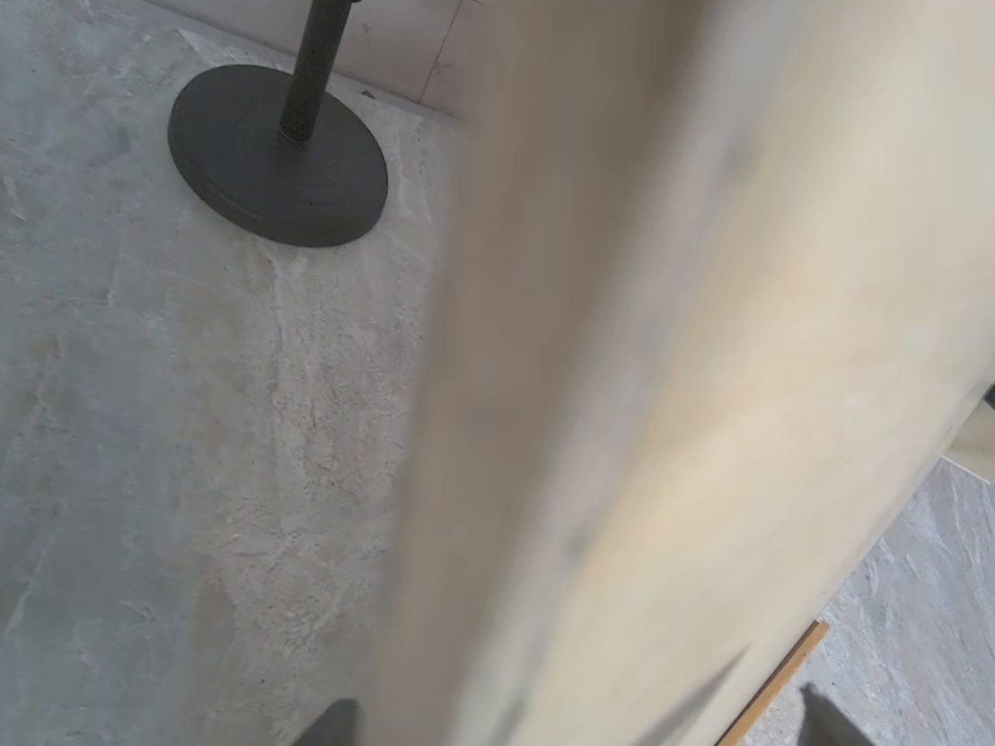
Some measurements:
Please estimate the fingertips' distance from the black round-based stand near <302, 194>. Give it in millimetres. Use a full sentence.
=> The black round-based stand near <302, 194> sits 315 mm from the gripper's fingertips.
